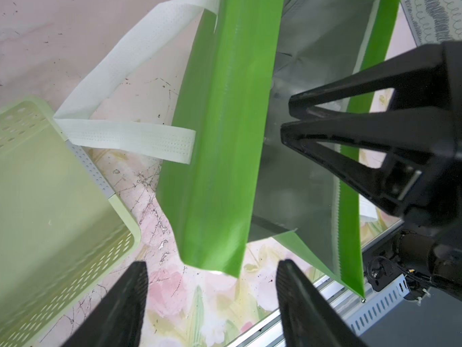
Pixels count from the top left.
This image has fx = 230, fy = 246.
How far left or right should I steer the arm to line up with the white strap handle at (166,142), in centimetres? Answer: For the white strap handle at (166,142): 3.2 centimetres to the left.
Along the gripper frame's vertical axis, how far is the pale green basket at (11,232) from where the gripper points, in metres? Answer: The up/down move of the end effector in its own frame that lines it up with the pale green basket at (11,232) is 0.155 metres down.
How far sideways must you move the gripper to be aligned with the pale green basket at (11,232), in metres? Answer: Approximately 0.280 metres to the left.
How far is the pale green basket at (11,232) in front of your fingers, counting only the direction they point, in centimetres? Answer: That'd be 16.8 centimetres.
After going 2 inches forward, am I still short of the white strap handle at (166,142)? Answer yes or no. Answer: yes
